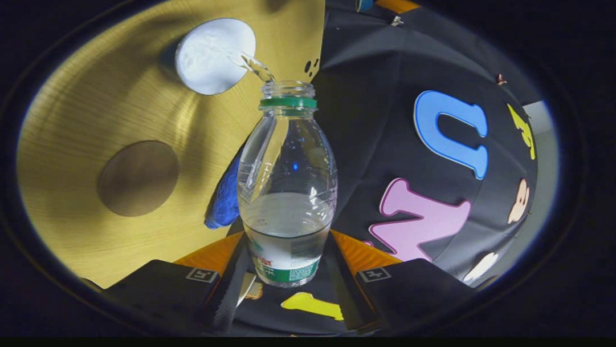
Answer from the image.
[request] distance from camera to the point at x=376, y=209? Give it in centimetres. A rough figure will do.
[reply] The camera is 44 cm from the point at x=376, y=209.
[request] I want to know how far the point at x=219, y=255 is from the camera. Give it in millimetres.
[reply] I'd say 91 mm.
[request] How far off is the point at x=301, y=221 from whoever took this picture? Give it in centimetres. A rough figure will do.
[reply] I'd estimate 10 cm.
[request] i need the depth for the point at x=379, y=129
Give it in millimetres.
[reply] Around 488 mm.
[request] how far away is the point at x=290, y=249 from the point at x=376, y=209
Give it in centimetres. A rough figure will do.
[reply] That's roughly 39 cm.
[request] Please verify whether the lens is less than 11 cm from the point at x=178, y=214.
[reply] no
